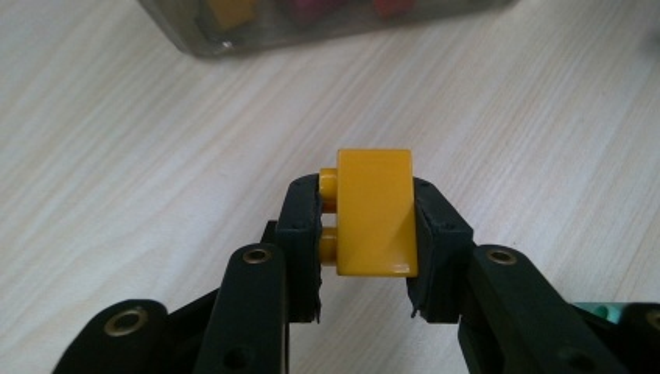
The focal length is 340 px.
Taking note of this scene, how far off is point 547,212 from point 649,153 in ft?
0.193

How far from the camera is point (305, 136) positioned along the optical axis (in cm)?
16.2

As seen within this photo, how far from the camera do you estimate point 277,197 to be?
153mm

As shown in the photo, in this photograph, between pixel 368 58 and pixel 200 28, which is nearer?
pixel 200 28

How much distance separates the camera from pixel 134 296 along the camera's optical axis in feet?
0.462

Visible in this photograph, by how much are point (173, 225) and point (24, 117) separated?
4.05 inches

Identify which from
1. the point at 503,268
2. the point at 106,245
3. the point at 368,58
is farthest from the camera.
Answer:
the point at 368,58

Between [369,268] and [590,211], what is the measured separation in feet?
0.395

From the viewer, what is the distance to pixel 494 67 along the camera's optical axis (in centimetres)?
17.2

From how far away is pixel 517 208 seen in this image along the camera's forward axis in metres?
0.148

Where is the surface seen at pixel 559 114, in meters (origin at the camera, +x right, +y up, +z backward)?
(0.111, 0.035, -0.162)

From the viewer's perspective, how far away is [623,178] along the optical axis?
0.151 m

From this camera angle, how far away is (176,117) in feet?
0.551

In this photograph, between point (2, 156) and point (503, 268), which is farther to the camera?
point (2, 156)

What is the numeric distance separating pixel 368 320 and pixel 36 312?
0.452 ft

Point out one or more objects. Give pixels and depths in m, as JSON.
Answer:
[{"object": "brick", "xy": [374, 211], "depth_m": 0.091}]

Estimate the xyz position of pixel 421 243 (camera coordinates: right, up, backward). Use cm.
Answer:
(2.3, -1.4, -8.4)

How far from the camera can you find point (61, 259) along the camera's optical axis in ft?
0.482
